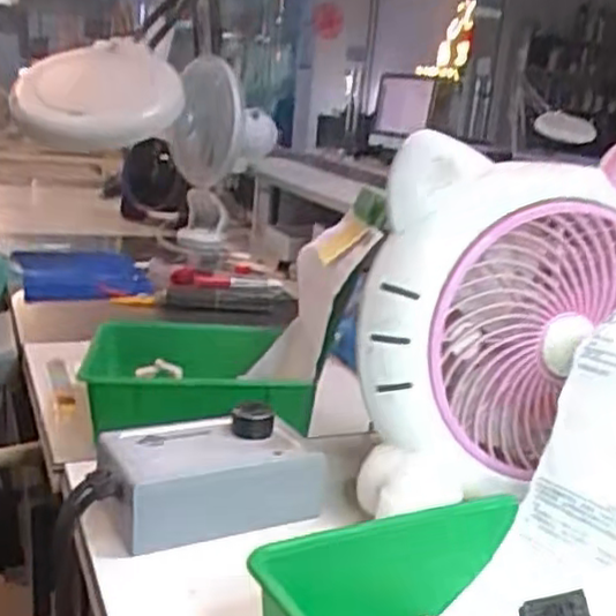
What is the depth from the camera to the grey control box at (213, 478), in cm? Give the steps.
Opposite edges: (113, 504), (325, 457)
Real size across the view ≈ 14.4 cm
Size in pixels = √((325 - 113)² + (504 - 457)²) = 217 px
Focal length ≈ 800 px
Depth = focal length × real size / size in pixels = 800 × 14.4 / 217 = 53.1 cm
